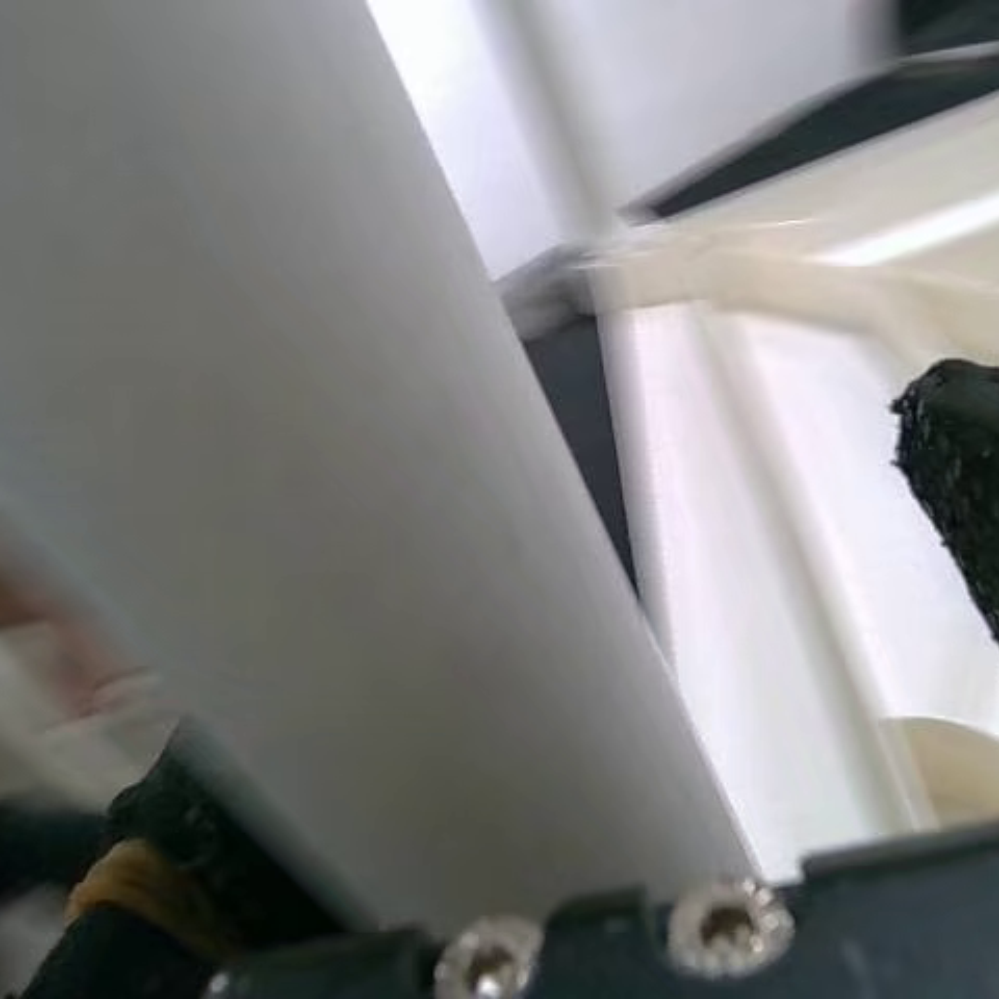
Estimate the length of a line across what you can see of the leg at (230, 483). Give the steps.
Real span ≈ 3.9 cm
Endpoints: (55, 563), (519, 352)
Span in pixels = √((519 - 55)² + (563 - 352)²) = 510 px
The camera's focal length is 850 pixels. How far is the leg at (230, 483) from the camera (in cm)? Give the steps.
Distance = focal length × real span / span in pixels = 850 × 3.9 / 510 = 6.5 cm
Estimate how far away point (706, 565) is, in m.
0.28
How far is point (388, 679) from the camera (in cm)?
7.0
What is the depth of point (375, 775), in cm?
7.1
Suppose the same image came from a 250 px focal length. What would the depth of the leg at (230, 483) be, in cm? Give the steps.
Distance = focal length × real span / span in pixels = 250 × 3.9 / 510 = 1.9 cm
